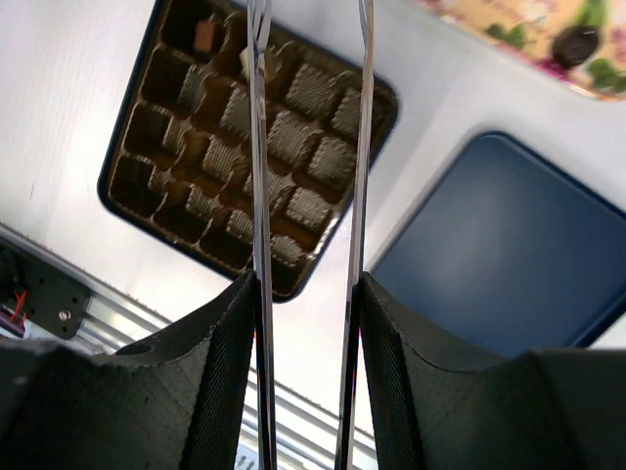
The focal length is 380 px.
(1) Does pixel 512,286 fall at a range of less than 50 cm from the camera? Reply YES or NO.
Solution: YES
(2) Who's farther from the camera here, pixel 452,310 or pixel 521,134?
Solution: Pixel 452,310
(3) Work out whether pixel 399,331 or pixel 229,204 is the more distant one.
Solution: Pixel 229,204
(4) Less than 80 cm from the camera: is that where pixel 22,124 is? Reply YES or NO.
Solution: YES
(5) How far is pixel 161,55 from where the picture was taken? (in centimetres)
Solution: 27.8 cm
